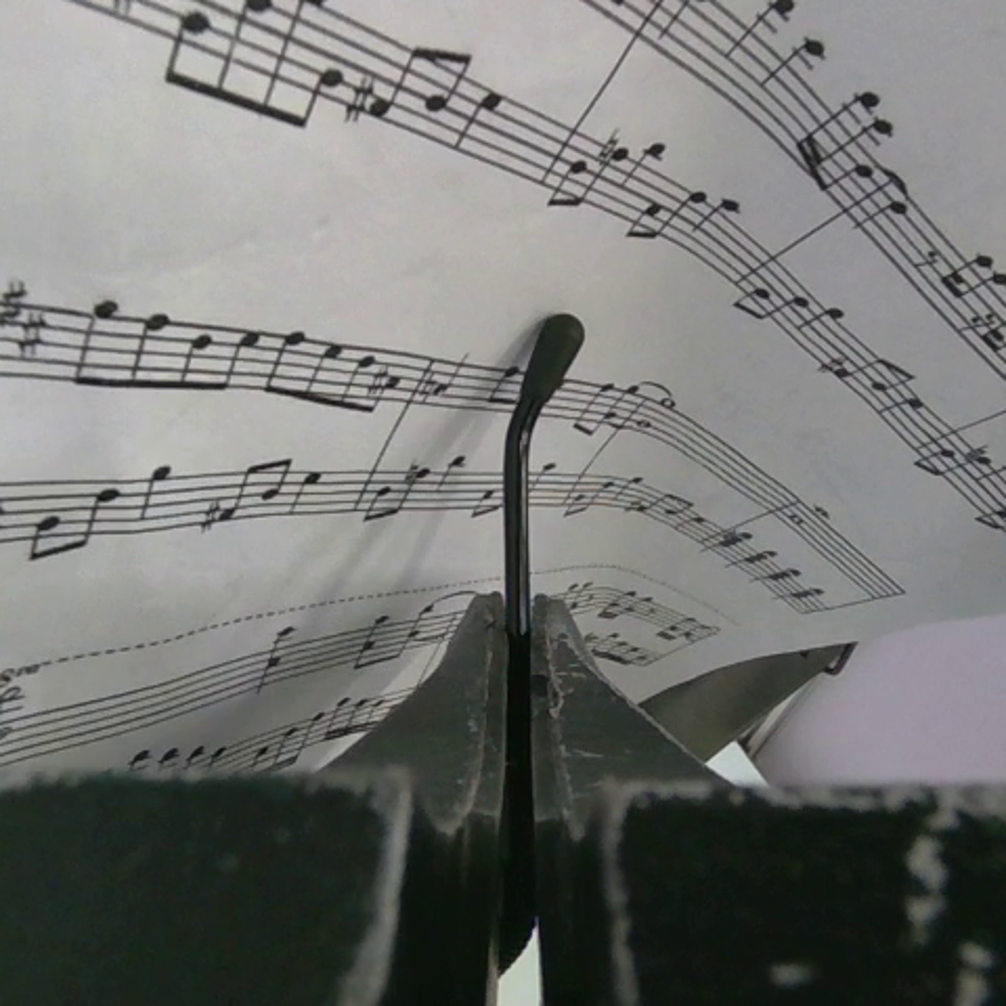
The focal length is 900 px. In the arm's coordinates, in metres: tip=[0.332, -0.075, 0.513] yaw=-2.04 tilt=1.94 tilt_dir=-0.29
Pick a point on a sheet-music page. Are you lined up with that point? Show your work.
Sheet-music page: pixel (112, 263)
Where the gripper would land if lowered vertically: (529, 613)
Error right in the picture ≈ -0.062 m
Error up in the picture ≈ -0.044 m (measured in the arm's xy plane; from this camera angle, the point appears above the landing spot)
Picture right, in the arm's axes = (cos(yaw), sin(yaw)) = (cos(-2.04), sin(-2.04)) = (-0.452, -0.892)
Picture up, in the arm's axes = (-sin(yaw), cos(yaw)) = (0.892, -0.452)
Move = error right × picture right + error up × picture up = -0.062 × (-0.452, -0.892) + (-0.044) × (0.892, -0.452) = (-0.011, 0.075) m
Target = tip + move = (0.332, -0.075) + (-0.011, 0.075) = (0.321, 0.000) m
Length of the move = √((-0.011)² + 0.075²) = 0.076 m
Lined up (within 0.02 m)? 0.076 ≥ 0.02, so no
